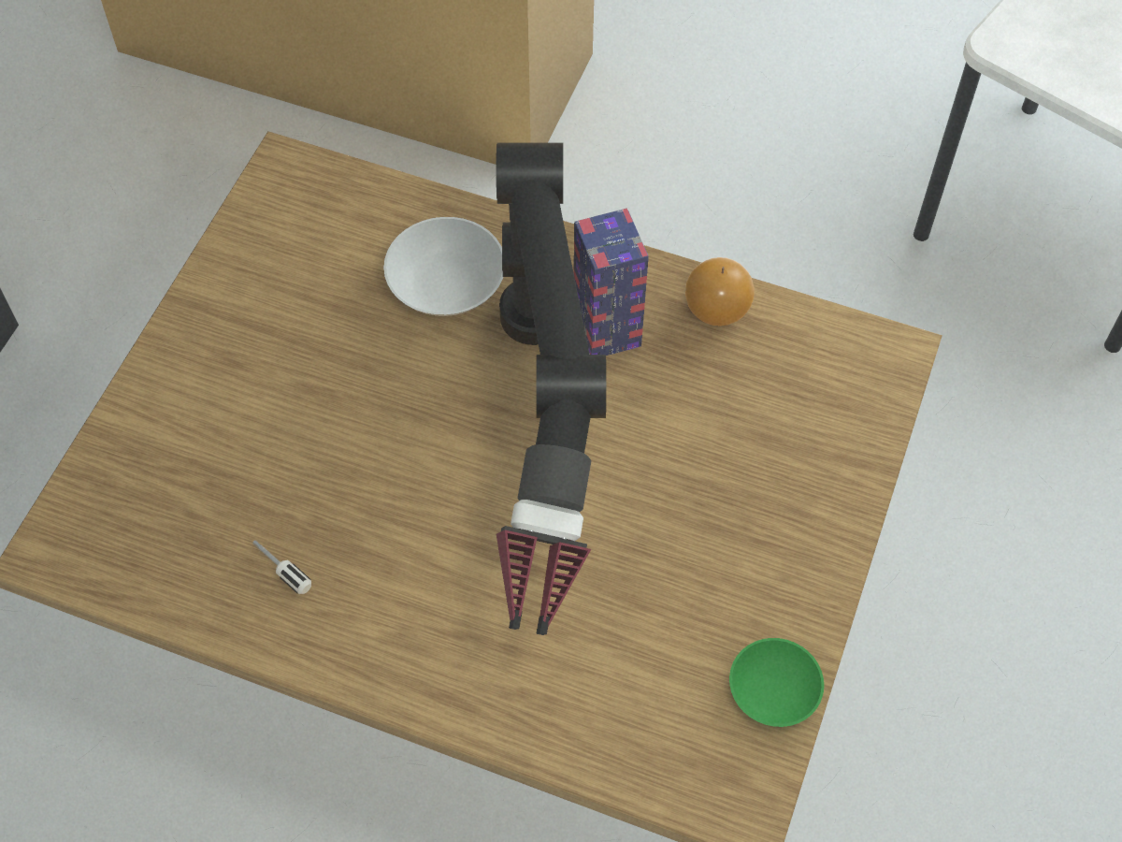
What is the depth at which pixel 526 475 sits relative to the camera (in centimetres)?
157.0

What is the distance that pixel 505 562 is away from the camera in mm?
1555

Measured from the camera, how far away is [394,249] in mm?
1991

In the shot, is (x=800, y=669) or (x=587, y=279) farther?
(x=587, y=279)

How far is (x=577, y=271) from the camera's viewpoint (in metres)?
1.890

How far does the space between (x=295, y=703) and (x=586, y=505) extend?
0.750 metres

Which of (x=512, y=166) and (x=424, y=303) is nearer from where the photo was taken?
(x=512, y=166)

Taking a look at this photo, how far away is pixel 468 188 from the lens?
9.465 ft

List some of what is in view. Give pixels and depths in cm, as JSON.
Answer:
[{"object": "box", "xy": [611, 281], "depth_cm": 182.1}, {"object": "bowl", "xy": [776, 682], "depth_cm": 172.8}]

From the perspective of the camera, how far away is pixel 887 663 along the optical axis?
2408 mm

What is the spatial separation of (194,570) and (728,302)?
69.8 cm

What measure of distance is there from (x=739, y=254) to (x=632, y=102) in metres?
0.399

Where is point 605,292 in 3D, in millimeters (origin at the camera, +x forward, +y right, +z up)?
(1837, 51, 148)

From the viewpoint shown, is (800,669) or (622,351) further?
(622,351)

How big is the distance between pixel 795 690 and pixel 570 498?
0.365m

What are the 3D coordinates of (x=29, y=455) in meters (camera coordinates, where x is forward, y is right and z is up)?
(2.594, -0.864, -0.055)

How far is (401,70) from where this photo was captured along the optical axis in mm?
2789

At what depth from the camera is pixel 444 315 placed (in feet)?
6.374
